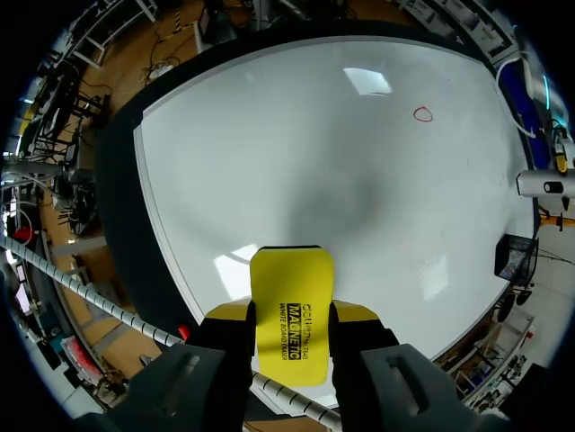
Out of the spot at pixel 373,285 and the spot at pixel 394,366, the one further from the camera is the spot at pixel 373,285.
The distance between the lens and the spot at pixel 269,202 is 7.5 in.
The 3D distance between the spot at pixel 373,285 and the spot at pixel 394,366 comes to 6.7 in.
